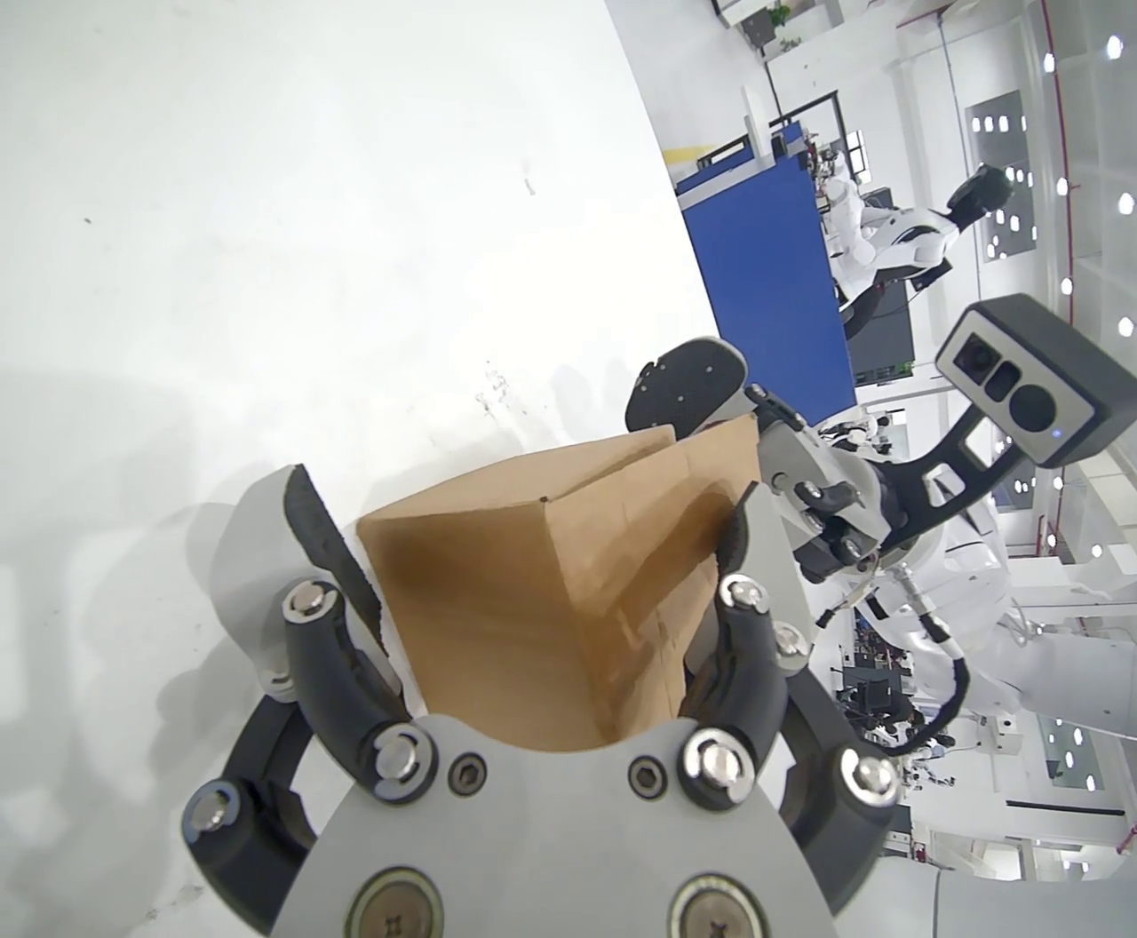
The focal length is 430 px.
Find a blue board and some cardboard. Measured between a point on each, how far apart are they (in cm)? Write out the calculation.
Blue board: pixel (756, 235), depth: about 86.5 cm
Cardboard: pixel (551, 587), depth: about 9.2 cm
Offset in the image plane: about 68.2 cm
Depth offset = 86.5 - 9.2 = 77.3 cm
Distance = sqrt(offset in the image plane^2 + depth offset^2) = sqrt(68.2^2 + 77.3^2) = 103.1 cm
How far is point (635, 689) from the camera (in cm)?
10.4
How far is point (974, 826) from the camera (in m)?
5.784
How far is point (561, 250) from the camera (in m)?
0.261
